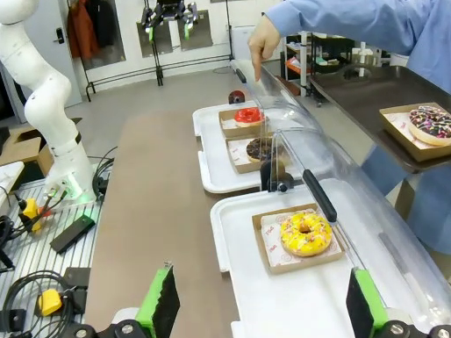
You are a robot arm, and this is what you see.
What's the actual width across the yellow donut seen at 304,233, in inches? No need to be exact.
4 in.
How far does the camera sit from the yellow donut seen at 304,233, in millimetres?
563 mm.
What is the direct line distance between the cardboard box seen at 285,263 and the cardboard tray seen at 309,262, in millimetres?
42 mm.
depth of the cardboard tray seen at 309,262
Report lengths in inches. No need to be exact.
21 in.
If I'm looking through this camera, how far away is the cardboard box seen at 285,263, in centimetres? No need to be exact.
54 cm.
